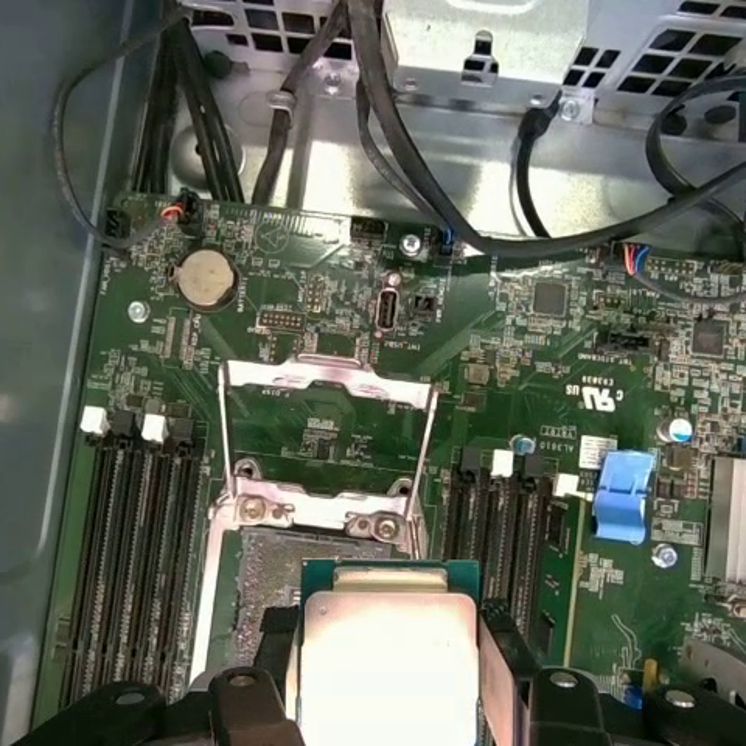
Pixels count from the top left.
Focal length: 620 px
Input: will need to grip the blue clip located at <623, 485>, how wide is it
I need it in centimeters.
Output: 1.7 cm
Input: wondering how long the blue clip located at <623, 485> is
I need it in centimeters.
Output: 3.0 cm
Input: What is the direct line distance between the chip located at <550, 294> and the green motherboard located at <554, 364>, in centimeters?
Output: 2.5 cm
